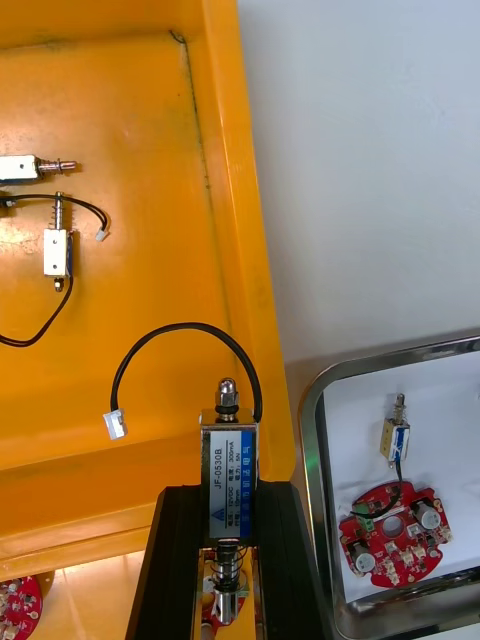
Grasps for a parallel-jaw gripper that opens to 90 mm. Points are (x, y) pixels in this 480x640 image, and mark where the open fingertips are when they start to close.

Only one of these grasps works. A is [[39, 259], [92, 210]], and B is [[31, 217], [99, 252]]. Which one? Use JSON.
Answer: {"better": "B", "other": "blocked"}

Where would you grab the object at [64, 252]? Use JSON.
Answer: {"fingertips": [[31, 266], [92, 280]]}

